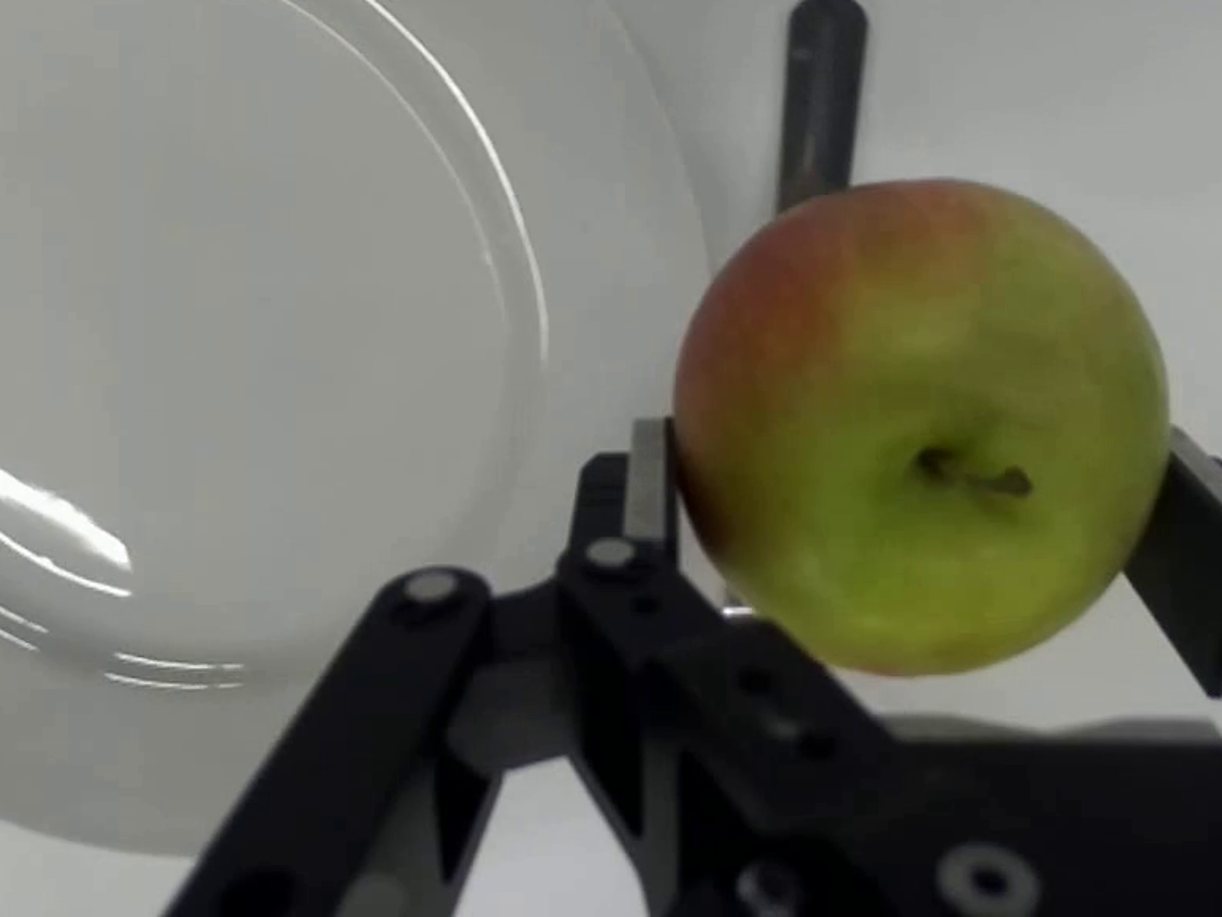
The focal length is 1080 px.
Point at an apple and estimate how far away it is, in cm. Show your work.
Position in the image: (923, 410)
Edges: (675, 437), (1167, 418)
Size in pixels = √((1167 − 675)² + (437 − 418)²) = 492 px
Actual size ≈ 6.5 cm
Depth = focal length × actual size ÷ size in pixels = 1080 × 6.5 ÷ 492 = 14.3 cm
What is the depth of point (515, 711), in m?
0.114
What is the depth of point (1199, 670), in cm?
14.0
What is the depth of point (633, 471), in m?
0.147
